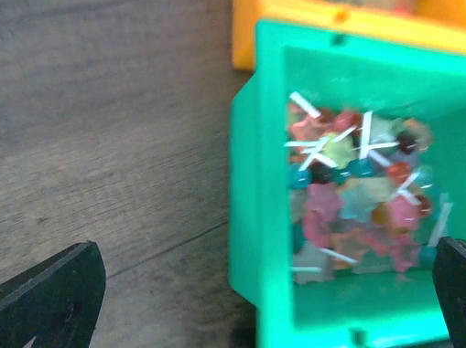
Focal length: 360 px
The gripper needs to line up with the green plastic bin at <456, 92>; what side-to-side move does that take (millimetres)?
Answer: 103 right
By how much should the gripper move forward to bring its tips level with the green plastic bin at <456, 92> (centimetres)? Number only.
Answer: 11.5
